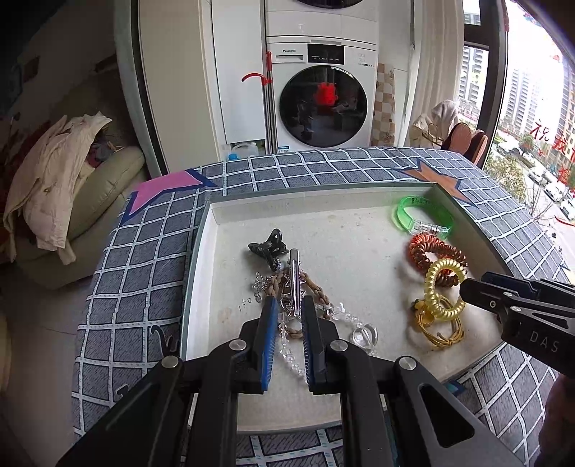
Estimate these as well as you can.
line length the shallow beige tray @ 201,273 to the washing machine @ 323,100: 117.1 centimetres.
the washing machine @ 323,100 depth: 99.3 centimetres.
Distance (the silver hair clip @ 294,279, the surface at 287,140): 116.1 centimetres.
the shallow beige tray @ 201,273 camera distance: 17.4 centimetres.
line length the surface at 178,239 to the surface at 430,80: 135.5 centimetres.
more distant: the surface at 321,124 or the silver hair clip @ 294,279: The surface at 321,124.
the surface at 451,194 distance from lens: 29.2 centimetres.
camera distance the surface at 360,141 minus the surface at 178,239: 97.1 centimetres.
